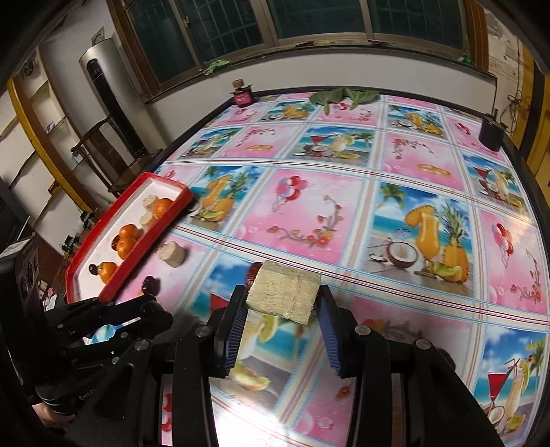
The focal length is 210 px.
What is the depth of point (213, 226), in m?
0.265
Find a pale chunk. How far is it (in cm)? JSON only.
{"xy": [281, 291], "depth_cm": 11.1}
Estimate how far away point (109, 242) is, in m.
0.312
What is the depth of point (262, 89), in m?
1.169
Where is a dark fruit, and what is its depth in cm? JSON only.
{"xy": [151, 284], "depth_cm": 21.7}
